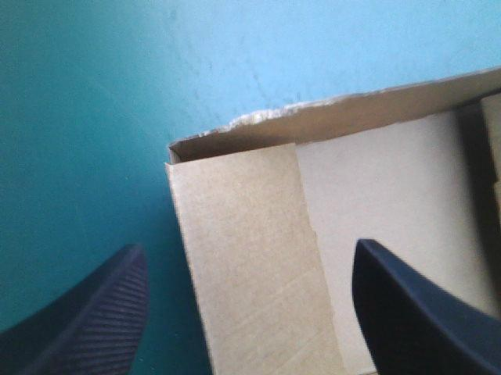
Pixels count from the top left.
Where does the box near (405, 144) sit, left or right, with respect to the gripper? right
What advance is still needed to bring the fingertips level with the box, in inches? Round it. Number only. 7
